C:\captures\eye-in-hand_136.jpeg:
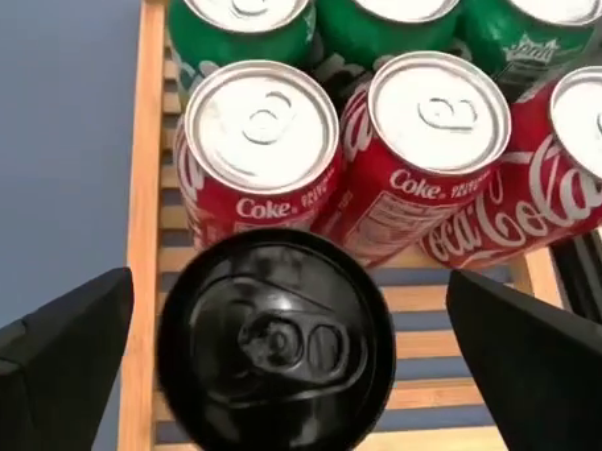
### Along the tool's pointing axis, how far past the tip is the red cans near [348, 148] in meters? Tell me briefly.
0.071 metres from the fingertips.

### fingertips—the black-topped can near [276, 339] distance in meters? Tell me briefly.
Estimated at 0.014 metres.

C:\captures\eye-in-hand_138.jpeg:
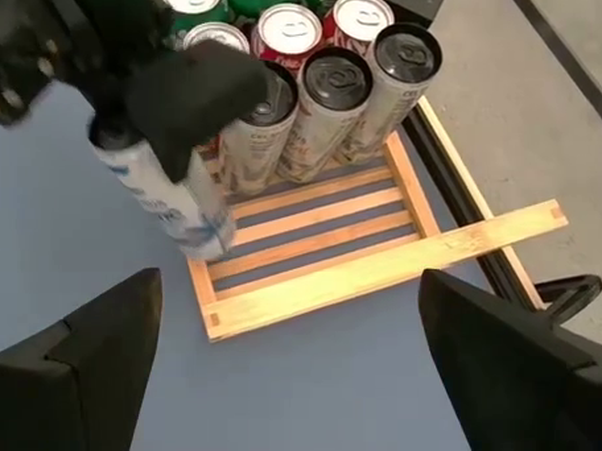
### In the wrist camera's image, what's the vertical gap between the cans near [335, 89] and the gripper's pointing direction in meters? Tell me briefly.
Nudge it 0.033 metres up.

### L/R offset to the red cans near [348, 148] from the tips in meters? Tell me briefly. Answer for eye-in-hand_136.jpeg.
I'd say 0.026 metres to the right.

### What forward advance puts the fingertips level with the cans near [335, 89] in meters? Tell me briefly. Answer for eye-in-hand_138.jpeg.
Approx. 0.232 metres.

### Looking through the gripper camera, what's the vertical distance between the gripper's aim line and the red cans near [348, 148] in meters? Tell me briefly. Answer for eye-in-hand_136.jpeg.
Target offset 0.021 metres up.

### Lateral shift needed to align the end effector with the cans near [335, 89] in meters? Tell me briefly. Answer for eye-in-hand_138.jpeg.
Should be 0.049 metres to the right.

